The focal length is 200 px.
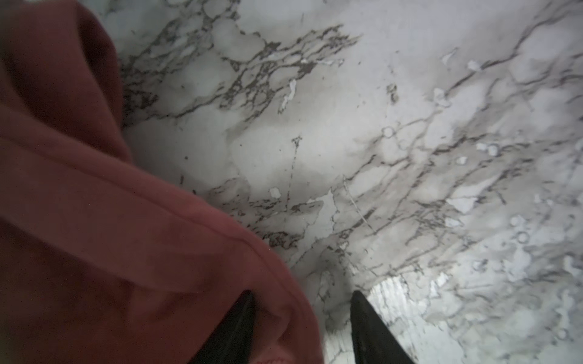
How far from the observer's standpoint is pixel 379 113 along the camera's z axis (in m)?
0.094

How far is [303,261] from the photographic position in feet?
0.326

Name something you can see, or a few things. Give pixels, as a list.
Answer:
- folded hem [252,246]

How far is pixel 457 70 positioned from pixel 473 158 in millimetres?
38

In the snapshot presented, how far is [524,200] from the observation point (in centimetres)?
9.3

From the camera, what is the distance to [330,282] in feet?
0.326

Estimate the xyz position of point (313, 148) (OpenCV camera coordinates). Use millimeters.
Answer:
(7, -17, 96)

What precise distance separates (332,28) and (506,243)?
0.123 metres

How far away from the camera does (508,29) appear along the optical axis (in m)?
0.089

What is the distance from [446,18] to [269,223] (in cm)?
11.8

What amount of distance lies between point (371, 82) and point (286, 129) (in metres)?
0.044

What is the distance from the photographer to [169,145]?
0.326 ft

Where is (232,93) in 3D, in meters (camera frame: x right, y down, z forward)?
(-0.032, -0.041, 0.096)

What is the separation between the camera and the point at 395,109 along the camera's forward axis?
3.68 inches

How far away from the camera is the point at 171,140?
0.099m
